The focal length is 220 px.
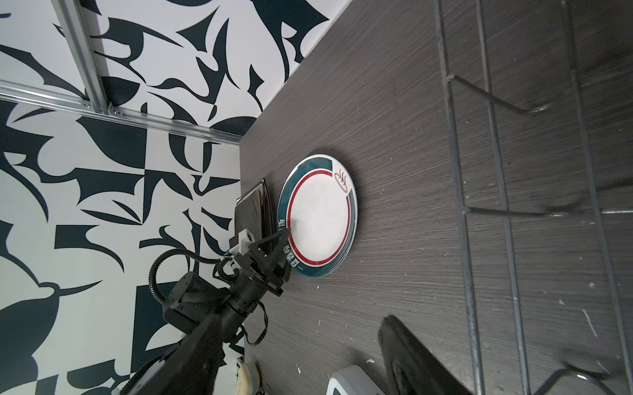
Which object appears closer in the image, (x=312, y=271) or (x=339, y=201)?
(x=339, y=201)

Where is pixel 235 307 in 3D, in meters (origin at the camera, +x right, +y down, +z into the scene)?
(-0.113, 0.171, 0.377)

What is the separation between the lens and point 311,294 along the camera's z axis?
1.398ft

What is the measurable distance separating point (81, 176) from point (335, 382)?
2.548ft

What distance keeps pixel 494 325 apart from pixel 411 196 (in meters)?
0.137

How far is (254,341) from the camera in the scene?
0.633m

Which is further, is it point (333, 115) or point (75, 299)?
point (75, 299)

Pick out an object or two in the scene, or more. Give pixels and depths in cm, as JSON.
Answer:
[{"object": "dark square plate", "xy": [251, 211], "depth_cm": 61.0}]

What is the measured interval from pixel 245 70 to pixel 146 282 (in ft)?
2.040

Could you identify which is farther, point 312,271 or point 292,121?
point 292,121

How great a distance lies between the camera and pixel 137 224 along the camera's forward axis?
65.8 centimetres

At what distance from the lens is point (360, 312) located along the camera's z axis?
327 mm

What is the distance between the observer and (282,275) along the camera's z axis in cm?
41.7

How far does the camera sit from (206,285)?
36.5cm

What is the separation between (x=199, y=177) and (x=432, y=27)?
74.2cm

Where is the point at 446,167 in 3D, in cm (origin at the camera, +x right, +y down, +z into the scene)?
(15.7, -3.3, 24.0)

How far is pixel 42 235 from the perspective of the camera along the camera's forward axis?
1.790ft

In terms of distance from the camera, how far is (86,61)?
18.40 inches
